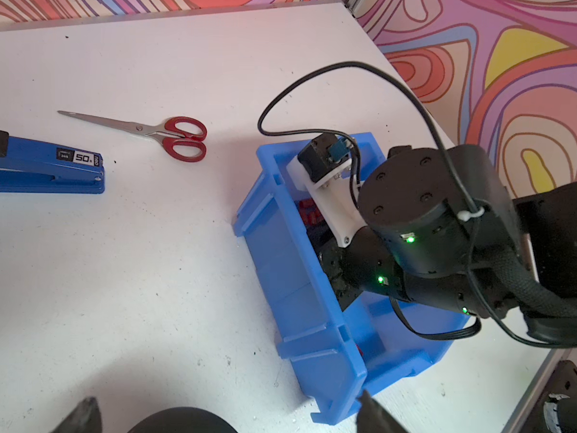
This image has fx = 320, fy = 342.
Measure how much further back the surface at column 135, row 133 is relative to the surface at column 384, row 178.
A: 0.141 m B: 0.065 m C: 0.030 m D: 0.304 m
A: 0.141 m
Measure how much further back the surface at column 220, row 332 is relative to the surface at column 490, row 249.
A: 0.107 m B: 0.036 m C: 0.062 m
A: 0.107 m
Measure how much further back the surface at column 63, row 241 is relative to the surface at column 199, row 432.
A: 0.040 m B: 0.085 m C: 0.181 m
B: 0.085 m
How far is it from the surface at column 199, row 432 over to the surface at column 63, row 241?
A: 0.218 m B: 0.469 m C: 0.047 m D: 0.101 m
A: 0.218 m
